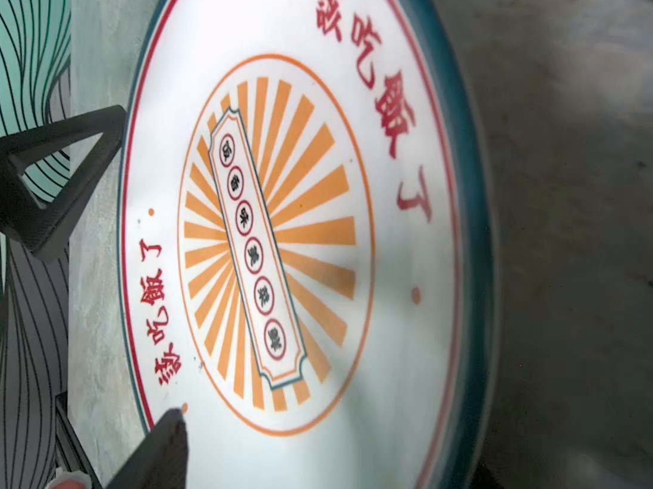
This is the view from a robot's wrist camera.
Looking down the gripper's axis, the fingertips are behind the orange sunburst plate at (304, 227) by 4.4 centimetres.
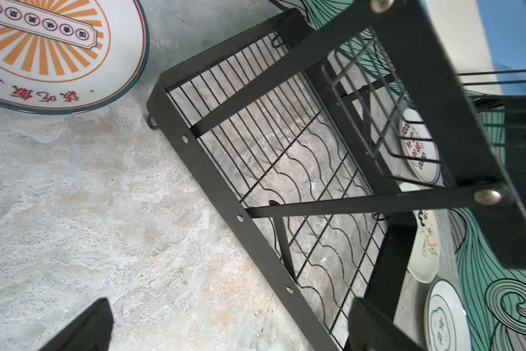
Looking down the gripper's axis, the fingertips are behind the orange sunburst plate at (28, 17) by 22.1 centimetres.
